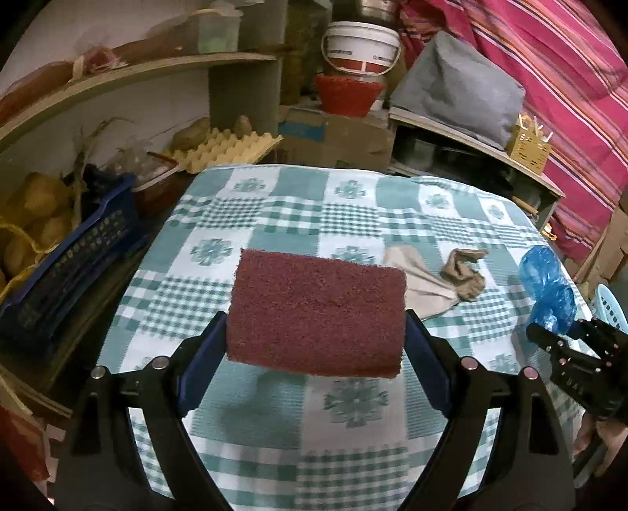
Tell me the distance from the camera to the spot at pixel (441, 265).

Around 27.3 cm.

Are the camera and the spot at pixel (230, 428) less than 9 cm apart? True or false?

False.

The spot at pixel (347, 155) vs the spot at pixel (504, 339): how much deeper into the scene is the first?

Around 49.6 cm.

